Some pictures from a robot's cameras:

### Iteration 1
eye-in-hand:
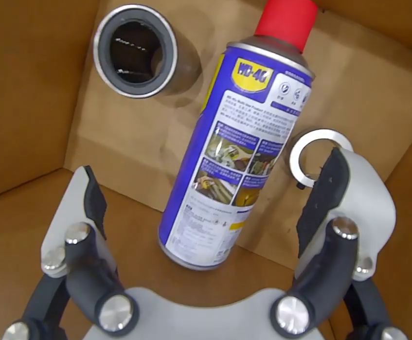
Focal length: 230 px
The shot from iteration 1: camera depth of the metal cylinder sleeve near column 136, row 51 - 0.15 m

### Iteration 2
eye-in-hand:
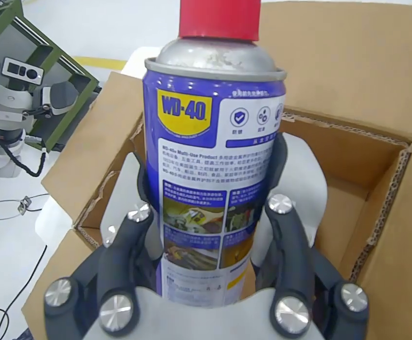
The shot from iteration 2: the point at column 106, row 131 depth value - 0.35 m
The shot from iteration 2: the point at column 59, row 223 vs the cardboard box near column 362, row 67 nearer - The cardboard box near column 362, row 67
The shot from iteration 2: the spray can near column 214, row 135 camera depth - 0.08 m
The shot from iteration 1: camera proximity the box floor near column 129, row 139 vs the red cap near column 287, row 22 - The red cap
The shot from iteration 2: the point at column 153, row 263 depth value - 0.09 m
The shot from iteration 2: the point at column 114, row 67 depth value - 1.75 m
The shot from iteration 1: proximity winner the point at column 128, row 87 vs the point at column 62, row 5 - The point at column 128, row 87
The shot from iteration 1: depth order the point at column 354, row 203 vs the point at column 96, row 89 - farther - The point at column 96, row 89
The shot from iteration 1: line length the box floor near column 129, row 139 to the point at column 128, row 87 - 0.09 m
